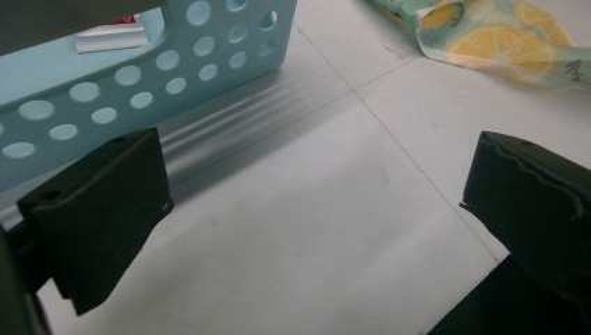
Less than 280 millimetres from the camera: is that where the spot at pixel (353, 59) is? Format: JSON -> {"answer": true}
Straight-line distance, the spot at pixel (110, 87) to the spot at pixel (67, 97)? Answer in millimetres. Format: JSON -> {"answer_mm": 14}
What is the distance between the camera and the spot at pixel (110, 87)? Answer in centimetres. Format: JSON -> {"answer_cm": 10.9}
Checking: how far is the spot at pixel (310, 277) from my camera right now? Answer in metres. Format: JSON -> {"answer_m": 0.124}
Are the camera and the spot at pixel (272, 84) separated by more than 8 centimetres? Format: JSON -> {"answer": true}
